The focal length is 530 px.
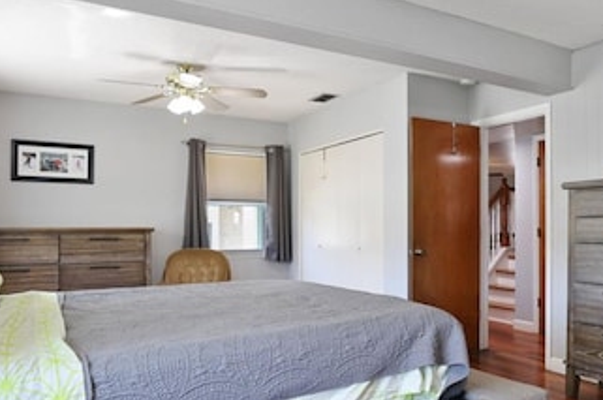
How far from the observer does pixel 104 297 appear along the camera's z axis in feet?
9.44

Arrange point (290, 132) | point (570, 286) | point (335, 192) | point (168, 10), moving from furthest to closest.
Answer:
1. point (290, 132)
2. point (335, 192)
3. point (570, 286)
4. point (168, 10)

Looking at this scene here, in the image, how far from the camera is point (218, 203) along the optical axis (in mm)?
6243

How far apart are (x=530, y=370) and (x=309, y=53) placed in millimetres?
2984

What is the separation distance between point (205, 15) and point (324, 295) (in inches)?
57.7

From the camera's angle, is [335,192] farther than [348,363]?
Yes

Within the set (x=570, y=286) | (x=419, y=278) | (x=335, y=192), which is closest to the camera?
(x=570, y=286)

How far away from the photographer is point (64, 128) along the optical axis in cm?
566

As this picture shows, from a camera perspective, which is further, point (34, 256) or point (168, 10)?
point (34, 256)

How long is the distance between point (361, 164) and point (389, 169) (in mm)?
481

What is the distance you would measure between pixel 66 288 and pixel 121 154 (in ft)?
4.89

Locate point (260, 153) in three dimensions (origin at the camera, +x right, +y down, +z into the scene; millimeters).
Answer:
(-435, -532, 6397)

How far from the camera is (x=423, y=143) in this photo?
4488 mm

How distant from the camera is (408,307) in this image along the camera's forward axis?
2.17 m

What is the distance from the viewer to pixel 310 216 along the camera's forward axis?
600cm

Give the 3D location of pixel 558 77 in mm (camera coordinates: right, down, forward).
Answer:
(1901, -902, 3706)

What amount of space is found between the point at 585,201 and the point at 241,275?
13.2ft

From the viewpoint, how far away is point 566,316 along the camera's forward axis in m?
3.67

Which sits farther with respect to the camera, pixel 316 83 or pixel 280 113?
pixel 280 113

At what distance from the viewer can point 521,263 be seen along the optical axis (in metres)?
5.61

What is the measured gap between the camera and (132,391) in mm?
1549

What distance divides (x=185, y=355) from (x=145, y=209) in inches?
174

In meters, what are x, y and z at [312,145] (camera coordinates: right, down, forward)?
(0.16, -0.59, 5.94)
